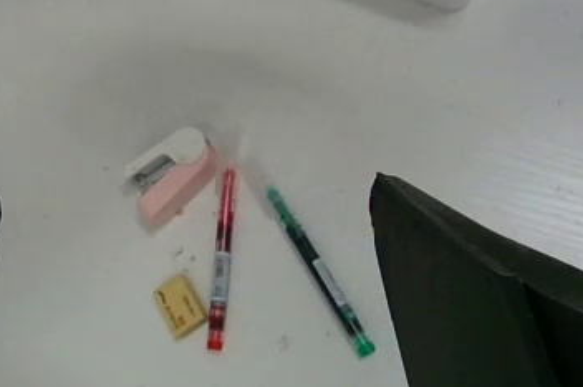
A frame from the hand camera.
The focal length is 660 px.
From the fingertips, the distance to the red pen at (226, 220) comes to 27.3 cm.
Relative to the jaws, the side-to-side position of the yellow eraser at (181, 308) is 0.9 cm left.
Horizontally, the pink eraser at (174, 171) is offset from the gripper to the left.
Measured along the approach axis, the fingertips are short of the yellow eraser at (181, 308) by 8.3 cm.
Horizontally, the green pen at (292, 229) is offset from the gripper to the right.
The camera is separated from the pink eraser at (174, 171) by 42.5 cm.
